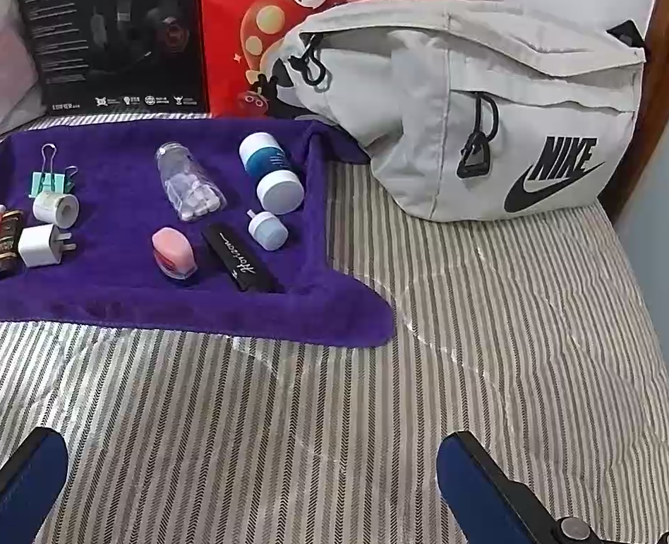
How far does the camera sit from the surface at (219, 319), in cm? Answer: approx. 26.4cm
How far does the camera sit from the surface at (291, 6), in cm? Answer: approx. 34.7cm
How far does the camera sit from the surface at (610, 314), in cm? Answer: approx. 34.6cm
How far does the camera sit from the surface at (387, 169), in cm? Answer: approx. 36.8cm
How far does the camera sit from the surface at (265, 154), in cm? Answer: approx. 35.0cm
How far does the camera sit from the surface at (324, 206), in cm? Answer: approx. 32.7cm
